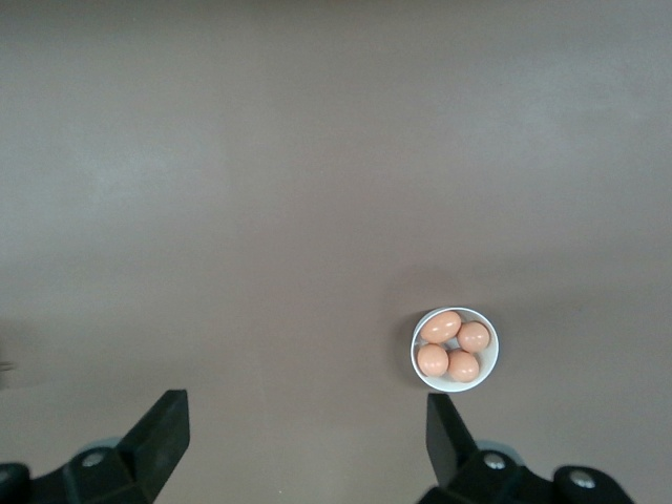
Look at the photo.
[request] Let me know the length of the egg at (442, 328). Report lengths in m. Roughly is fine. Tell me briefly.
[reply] In the real world, the longest dimension of the egg at (442, 328) is about 0.06 m.
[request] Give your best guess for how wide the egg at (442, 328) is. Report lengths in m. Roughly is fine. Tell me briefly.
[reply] Side to side, the width of the egg at (442, 328) is about 0.04 m.
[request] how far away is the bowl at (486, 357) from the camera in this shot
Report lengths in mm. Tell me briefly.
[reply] The bowl at (486, 357) is at a depth of 553 mm.
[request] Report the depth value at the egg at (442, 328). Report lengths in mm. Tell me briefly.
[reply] In this image, the depth of the egg at (442, 328) is roughly 544 mm.
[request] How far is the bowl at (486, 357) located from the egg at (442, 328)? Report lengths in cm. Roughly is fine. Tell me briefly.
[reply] The distance from the bowl at (486, 357) to the egg at (442, 328) is 8 cm.
